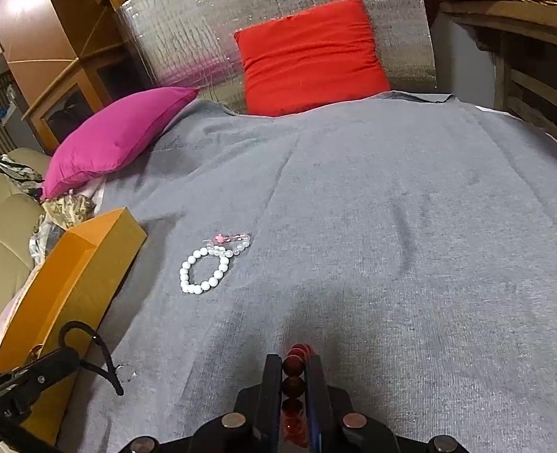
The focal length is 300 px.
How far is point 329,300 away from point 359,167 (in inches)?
8.35

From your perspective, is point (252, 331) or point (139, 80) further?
point (139, 80)

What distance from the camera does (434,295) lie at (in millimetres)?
206

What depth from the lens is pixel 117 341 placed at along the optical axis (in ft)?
0.931

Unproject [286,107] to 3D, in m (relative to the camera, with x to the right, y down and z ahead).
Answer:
(0.018, -0.321, 0.750)

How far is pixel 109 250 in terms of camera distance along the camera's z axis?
1.168 ft

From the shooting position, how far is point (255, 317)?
9.51 inches

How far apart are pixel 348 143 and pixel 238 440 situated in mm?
441

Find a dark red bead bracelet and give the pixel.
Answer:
(294, 383)

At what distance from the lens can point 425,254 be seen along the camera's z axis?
0.785 feet

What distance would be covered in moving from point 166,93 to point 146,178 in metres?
0.262

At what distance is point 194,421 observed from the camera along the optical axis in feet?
0.603

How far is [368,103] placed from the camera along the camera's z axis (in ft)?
1.960

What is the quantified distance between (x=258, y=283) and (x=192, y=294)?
3.08 inches

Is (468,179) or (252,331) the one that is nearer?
(252,331)

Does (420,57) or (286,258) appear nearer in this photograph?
(286,258)

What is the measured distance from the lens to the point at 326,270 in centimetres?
25.7

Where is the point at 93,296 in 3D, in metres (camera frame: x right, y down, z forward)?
(-0.238, 0.078, 0.318)

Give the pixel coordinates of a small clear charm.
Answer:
(126, 372)
